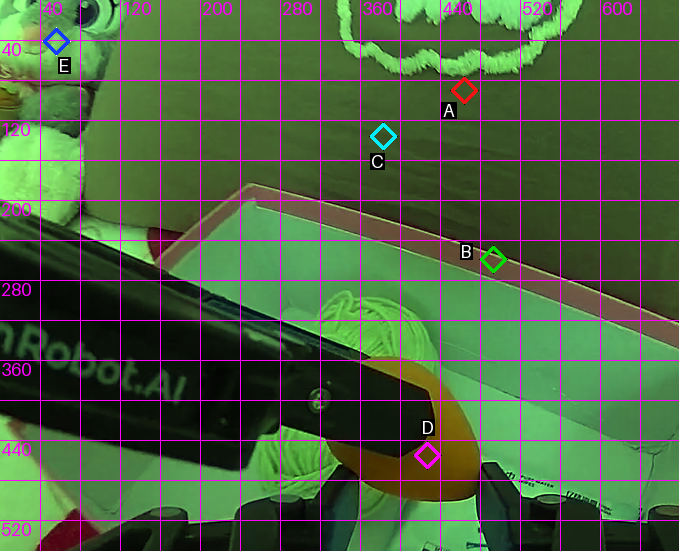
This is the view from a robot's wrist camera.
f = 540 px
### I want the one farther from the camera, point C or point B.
point C

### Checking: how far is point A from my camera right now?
267 mm

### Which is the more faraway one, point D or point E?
point E

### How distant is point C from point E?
442 mm

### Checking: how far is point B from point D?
146 mm

